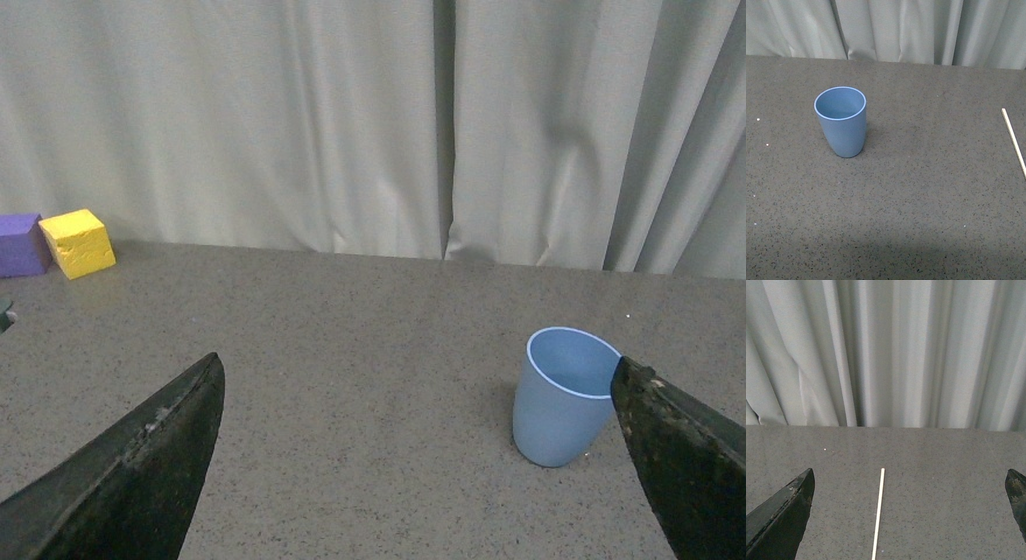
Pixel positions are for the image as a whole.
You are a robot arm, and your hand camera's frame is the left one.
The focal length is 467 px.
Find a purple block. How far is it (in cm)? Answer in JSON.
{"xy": [21, 243], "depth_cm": 57.5}
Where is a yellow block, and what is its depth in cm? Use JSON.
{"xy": [78, 243], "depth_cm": 58.7}
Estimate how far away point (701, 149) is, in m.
0.58
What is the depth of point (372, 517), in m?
0.35
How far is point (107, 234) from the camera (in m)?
0.62
